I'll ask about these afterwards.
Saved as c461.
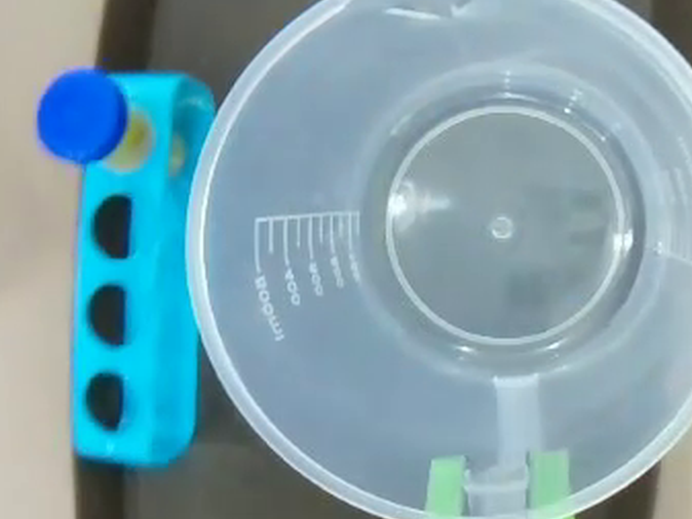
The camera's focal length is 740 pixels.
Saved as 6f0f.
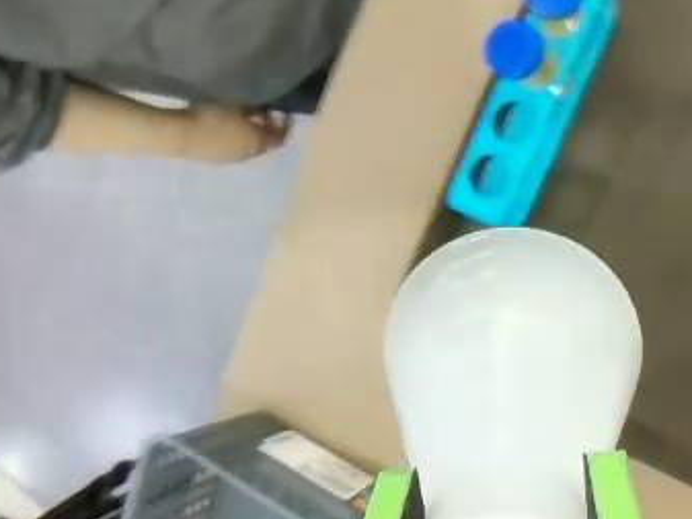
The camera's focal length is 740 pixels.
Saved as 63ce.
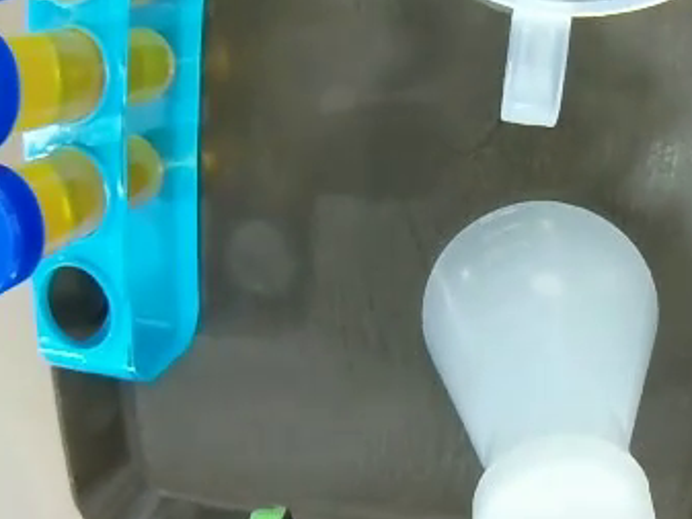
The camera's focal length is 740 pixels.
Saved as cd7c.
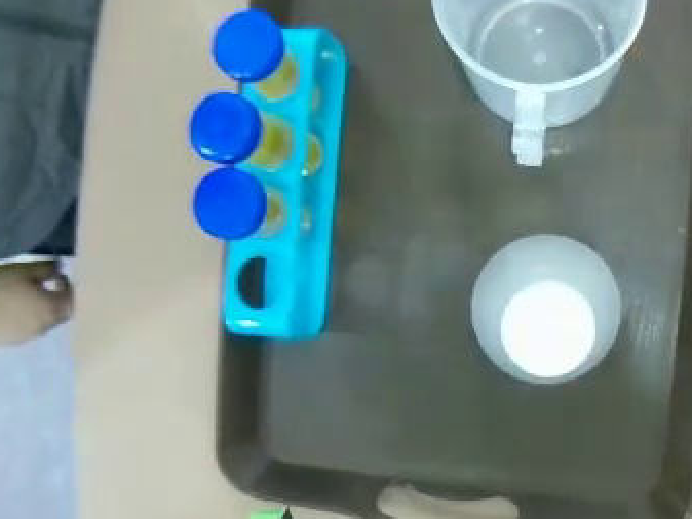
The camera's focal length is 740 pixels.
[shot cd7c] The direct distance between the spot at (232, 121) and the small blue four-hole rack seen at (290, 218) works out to 7.1 centimetres.
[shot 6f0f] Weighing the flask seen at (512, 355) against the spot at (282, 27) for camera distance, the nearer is the flask seen at (512, 355).
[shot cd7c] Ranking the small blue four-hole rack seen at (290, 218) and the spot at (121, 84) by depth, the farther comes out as the spot at (121, 84).
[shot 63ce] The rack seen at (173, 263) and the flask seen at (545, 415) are 15.7 centimetres apart.
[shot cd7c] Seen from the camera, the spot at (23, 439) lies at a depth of 161.5 centimetres.
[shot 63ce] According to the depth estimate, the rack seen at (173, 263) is 26.6 centimetres from the camera.
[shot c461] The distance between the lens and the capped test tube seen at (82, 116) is 25.6 centimetres.
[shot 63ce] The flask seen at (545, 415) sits 15.5 centimetres from the camera.
